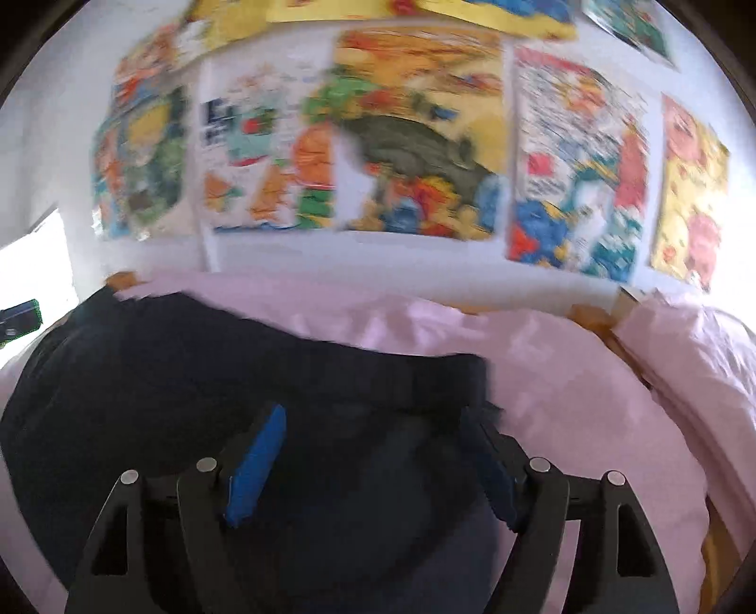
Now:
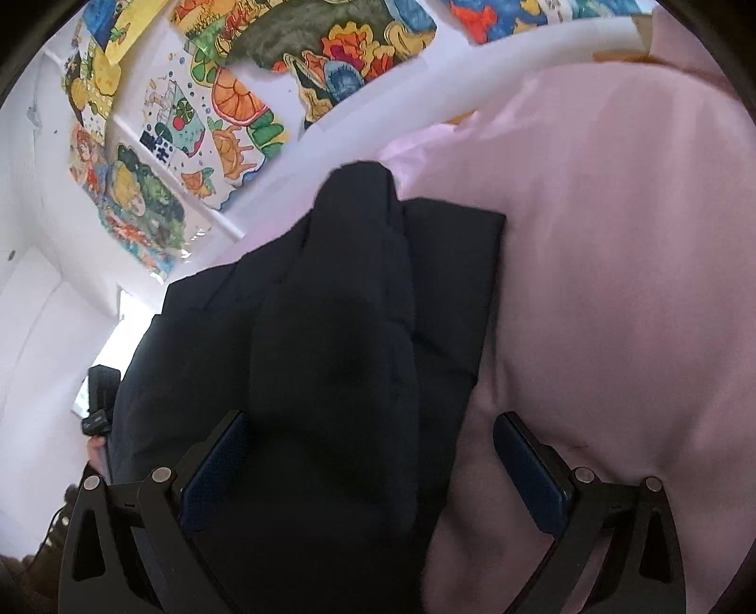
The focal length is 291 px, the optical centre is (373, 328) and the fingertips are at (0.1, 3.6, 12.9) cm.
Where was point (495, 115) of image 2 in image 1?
[509, 335]
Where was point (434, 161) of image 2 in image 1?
[451, 344]
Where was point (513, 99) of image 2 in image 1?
[521, 329]
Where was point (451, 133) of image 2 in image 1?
[462, 323]
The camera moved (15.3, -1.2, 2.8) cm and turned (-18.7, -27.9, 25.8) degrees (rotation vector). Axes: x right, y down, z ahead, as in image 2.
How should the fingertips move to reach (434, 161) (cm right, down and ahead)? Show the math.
In image 1: (451, 344)
Lens distortion: significant, but it mostly cancels in the depth
With the camera's turn undone = (451, 344) rotated by (18.7, 27.9, -25.8) degrees = (624, 145)
Parallax in x = 624 − 434 = 190 px
Pixels from centre = 624 − 373 = 251 px
Depth = (focal length × move right − pixels from centre × move ahead) ÷ parallax = (291 × 15.3 − 251 × 2.8) ÷ 190 = (4452.3 − 702.8) ÷ 190 = 3749.5 ÷ 190 = 19.7 cm
Right of the camera ≈ 4.8 cm
Down from the camera ≈ -13.1 cm
From the fingertips = (right, down, depth) − fingertips = (4.8, -13.1, 19.7) − (0.1, 3.6, 12.9) = (4.7, -16.7, 6.8) cm
Between the fingers? no
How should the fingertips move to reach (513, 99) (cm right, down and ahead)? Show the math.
In image 1: (521, 329)
Lens distortion: too large to triangulate
Depth ≈ 14.6 cm
Right of the camera ≈ 10.4 cm
Down from the camera ≈ -17.0 cm
From the fingertips = (right, down, depth) − fingertips = (10.4, -17.0, 14.6) − (0.1, 3.6, 12.9) = (10.3, -20.6, 1.7) cm
Between the fingers? no
